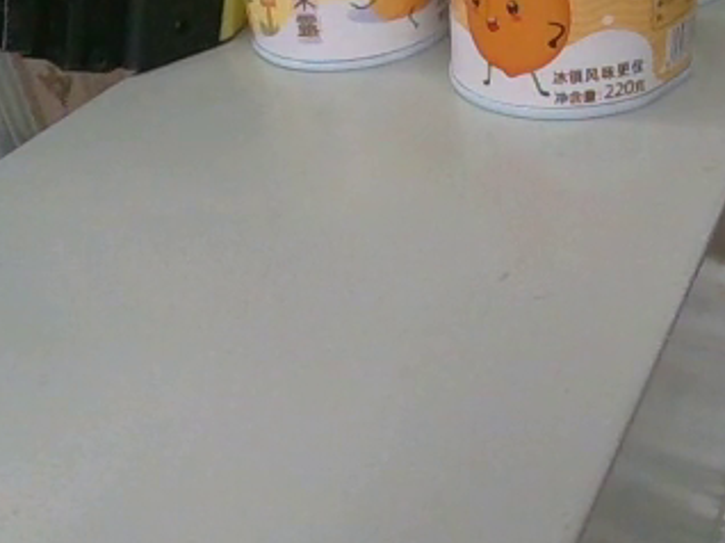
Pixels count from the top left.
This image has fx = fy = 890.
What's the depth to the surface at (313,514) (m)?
0.152 meters or so.
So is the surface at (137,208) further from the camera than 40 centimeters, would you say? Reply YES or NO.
NO
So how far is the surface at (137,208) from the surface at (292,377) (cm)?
Around 8.8 centimeters, point to point.
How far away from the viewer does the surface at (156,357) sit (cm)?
19.2 centimeters from the camera.
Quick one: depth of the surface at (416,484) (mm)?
Maybe 154 millimeters.
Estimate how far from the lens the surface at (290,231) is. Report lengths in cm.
It's 22.5 centimeters away.
